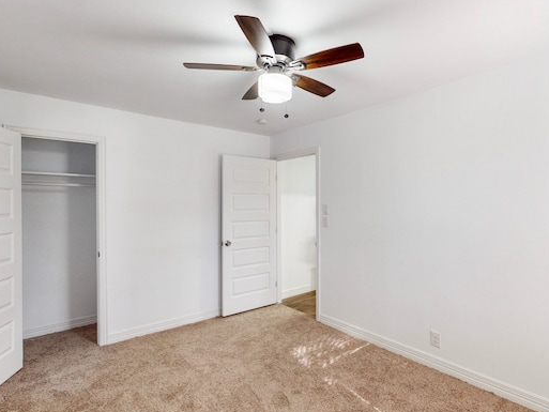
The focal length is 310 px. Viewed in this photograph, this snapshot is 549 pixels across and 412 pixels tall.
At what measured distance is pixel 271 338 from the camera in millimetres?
3299

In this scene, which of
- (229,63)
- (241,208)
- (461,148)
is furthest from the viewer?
(241,208)

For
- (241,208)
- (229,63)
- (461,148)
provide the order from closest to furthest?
(229,63) < (461,148) < (241,208)

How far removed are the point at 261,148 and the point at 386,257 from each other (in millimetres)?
2216

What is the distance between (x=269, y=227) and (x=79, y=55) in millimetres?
2931

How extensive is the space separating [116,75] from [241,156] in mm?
1919

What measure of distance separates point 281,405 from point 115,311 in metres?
1.95

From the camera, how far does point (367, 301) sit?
331 centimetres

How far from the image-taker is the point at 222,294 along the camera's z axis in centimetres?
388

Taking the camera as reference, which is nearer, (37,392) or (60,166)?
(37,392)

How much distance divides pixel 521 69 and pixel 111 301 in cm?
399

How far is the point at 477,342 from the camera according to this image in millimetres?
2559

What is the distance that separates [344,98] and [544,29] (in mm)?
1408

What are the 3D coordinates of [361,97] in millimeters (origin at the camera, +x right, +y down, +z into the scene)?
(797, -1007, 2964)

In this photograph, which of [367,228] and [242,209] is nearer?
[367,228]

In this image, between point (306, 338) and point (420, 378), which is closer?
point (420, 378)

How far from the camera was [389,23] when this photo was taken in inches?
69.2

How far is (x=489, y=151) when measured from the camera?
2486 millimetres

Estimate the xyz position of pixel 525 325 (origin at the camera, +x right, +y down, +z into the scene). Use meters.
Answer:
(1.75, 0.84, 2.34)

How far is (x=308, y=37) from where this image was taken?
6.11 ft

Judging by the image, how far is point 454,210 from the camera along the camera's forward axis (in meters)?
2.67

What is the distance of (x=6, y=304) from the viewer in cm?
239

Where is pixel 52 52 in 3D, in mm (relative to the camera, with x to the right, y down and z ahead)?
(-1463, -1010, 1949)
